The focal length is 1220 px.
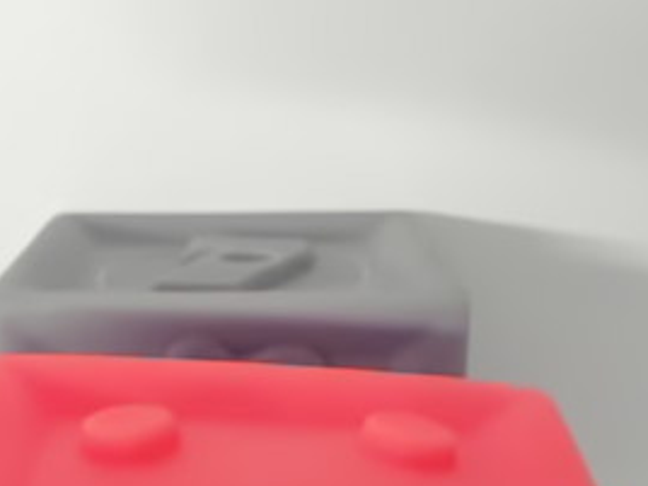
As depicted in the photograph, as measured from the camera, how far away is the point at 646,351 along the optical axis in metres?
0.187

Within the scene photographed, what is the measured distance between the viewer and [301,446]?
94 millimetres

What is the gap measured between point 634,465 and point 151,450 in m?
0.120

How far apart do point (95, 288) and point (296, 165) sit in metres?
0.049

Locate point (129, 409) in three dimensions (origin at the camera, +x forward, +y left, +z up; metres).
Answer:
(0.094, 0.015, -0.013)

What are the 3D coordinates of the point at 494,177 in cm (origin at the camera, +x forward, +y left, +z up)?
(18.1, -2.5, 0.9)

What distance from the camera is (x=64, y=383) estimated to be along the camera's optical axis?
0.099 metres

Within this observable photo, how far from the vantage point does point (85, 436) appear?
0.089 m

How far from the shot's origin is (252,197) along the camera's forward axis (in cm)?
18.0

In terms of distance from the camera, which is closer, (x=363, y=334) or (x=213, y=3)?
(x=363, y=334)

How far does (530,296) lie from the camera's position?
0.184 m

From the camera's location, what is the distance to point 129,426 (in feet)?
0.296

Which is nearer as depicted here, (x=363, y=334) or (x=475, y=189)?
(x=363, y=334)

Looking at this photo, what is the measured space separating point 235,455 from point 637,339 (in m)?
0.109

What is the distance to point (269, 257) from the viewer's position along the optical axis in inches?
6.25

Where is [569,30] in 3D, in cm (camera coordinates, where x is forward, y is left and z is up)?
(17.7, -3.4, 2.9)

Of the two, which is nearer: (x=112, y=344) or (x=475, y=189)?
(x=112, y=344)

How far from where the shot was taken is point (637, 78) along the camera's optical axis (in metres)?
0.179

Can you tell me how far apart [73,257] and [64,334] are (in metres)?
0.023

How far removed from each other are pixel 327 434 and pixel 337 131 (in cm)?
8.8

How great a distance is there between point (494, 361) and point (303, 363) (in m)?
0.057
